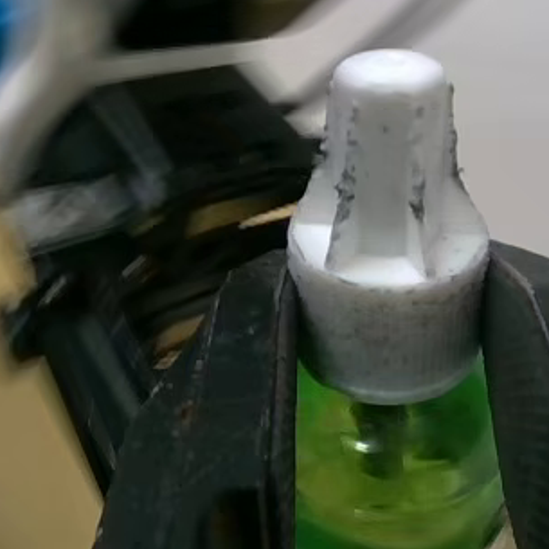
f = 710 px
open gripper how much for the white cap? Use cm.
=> 2.5 cm
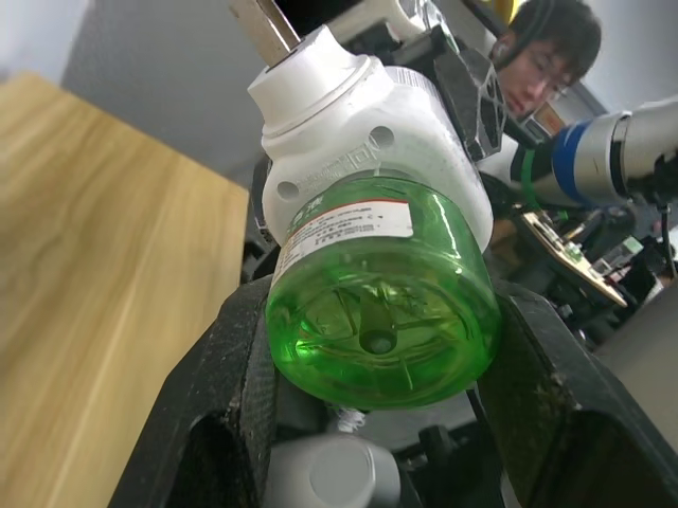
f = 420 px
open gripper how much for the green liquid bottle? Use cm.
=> 3.8 cm
